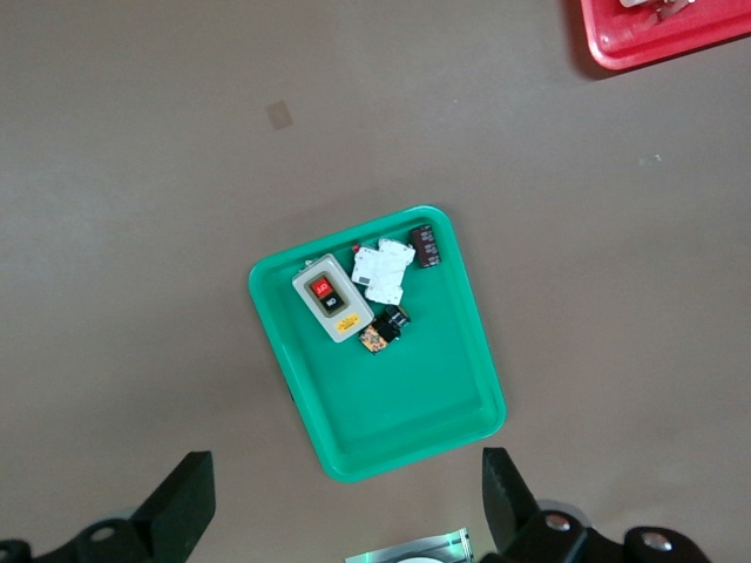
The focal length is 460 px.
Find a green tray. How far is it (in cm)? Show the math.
Position in the image: (457, 399)
Edge pixels: (341, 231), (418, 459)
Apparent size = √((418 - 341)² + (459 - 231)²) = 241 px
Actual size ≈ 32.7 cm
Distance = focal length × actual size / apparent size = 460 × 32.7 / 241 = 62.4 cm
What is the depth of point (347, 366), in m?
0.611
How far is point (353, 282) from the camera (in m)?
0.549
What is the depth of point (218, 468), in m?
0.635
